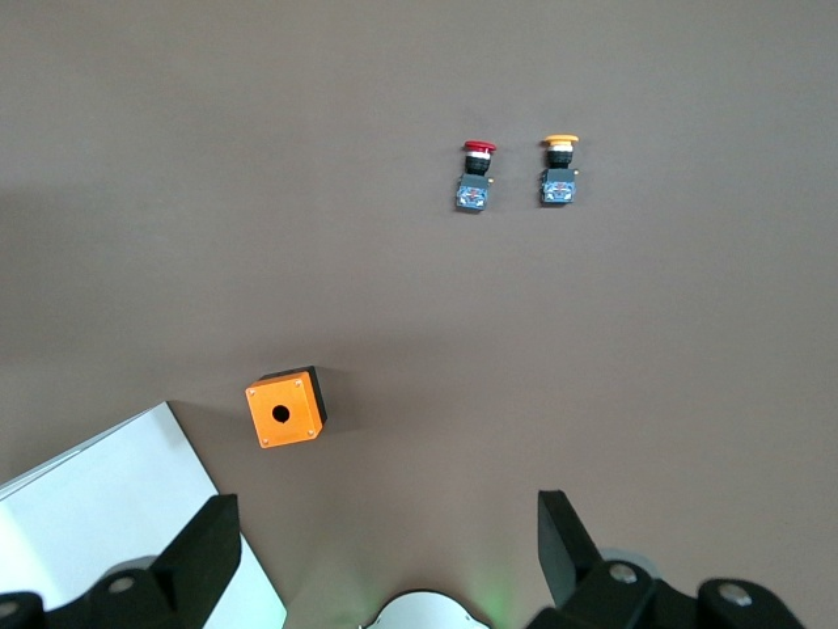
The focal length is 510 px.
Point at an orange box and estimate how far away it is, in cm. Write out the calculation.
Position in the image: (286, 400)
Edges: (278, 372), (295, 442)
Apparent size = √((295 − 278)² + (442 − 372)²) = 72 px
Actual size ≈ 8.8 cm
Depth = focal length × actual size ÷ apparent size = 510 × 8.8 ÷ 72 = 62.3 cm
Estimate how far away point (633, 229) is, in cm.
61.8
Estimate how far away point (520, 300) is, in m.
0.638
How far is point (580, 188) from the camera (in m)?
0.613
